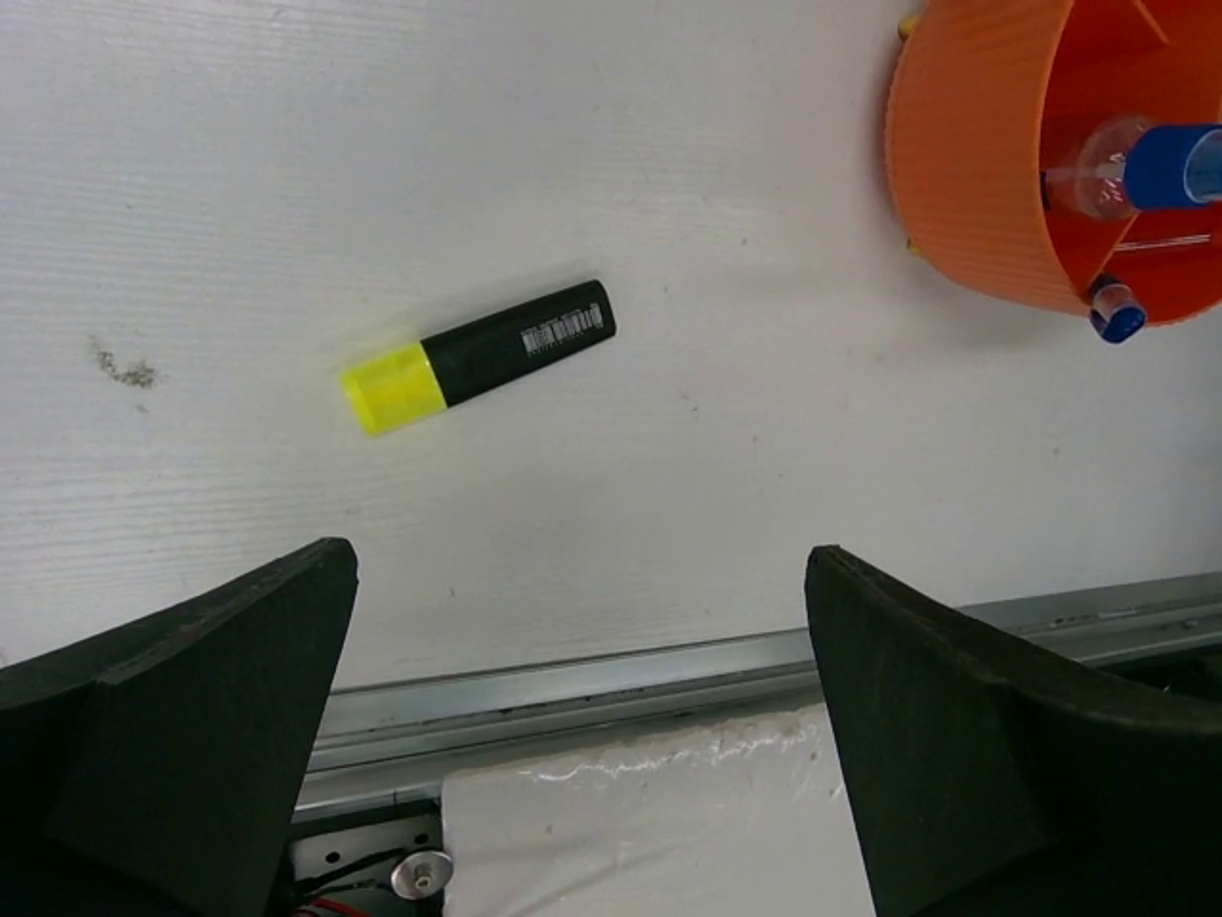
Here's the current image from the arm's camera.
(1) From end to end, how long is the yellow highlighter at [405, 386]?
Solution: 4.0 in
